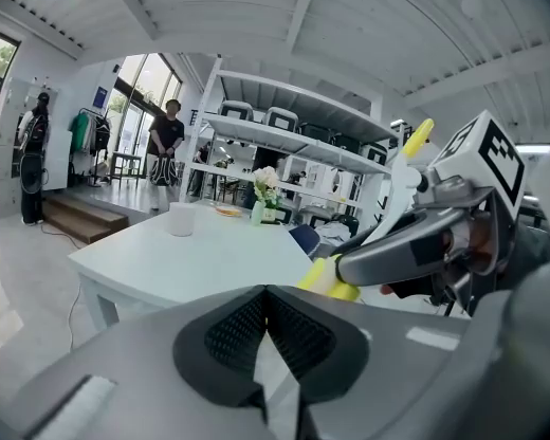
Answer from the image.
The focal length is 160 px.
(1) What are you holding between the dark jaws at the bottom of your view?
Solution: Nothing that I can see.
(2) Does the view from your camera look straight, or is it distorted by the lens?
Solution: Distorted, with a wide fisheye look.
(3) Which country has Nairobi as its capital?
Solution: Nairobi is the capital of Kenya.
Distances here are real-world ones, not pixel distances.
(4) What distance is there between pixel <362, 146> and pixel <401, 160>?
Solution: 5.7 ft
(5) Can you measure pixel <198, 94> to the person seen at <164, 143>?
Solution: 22.4 ft
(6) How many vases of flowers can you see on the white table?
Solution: There is one vase of flowers on the table.
